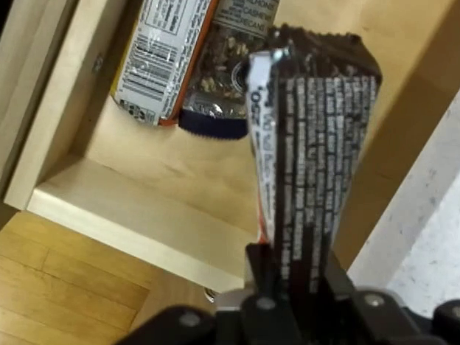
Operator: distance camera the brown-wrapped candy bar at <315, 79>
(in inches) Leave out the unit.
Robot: 4.8
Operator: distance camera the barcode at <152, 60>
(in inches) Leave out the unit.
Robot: 12.2
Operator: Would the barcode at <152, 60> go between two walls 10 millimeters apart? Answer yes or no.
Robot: No.
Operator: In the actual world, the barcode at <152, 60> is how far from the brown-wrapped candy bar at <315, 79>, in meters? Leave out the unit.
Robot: 0.206
